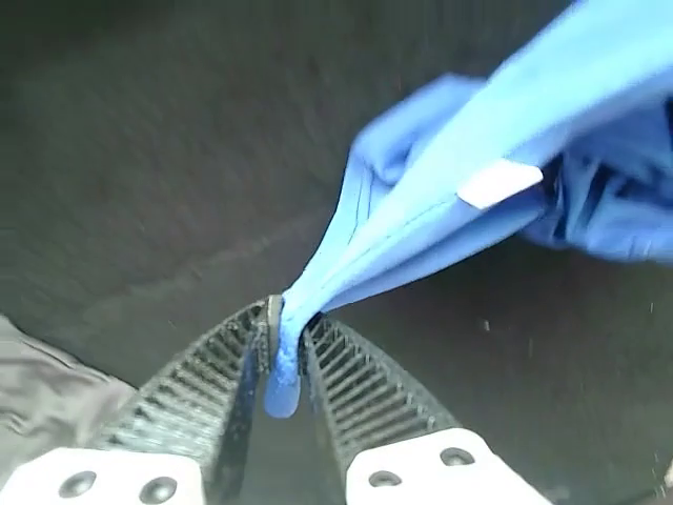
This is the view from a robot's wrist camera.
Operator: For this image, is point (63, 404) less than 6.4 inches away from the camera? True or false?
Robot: false
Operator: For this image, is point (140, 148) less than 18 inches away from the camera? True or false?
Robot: true
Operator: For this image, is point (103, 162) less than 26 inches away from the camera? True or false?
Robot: true
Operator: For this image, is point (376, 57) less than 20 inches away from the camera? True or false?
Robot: true
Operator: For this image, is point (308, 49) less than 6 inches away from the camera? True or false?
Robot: false
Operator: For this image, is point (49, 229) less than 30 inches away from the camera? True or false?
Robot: true
